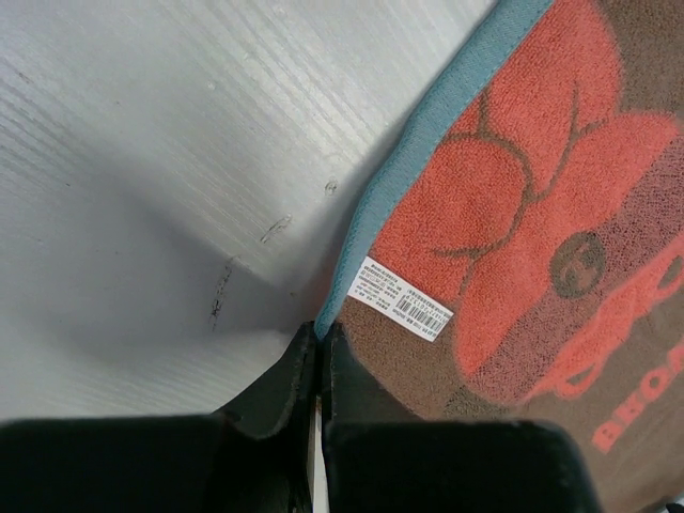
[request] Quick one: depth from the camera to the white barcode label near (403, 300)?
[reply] 6.5 inches
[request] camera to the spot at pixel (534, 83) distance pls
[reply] 5.8 inches
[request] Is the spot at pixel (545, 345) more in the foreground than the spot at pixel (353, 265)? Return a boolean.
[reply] False
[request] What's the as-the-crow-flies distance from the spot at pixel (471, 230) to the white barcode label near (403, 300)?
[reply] 1.5 inches
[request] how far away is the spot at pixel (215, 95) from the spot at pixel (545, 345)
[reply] 7.9 inches
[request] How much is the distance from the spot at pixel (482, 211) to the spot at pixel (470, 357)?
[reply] 3.0 inches
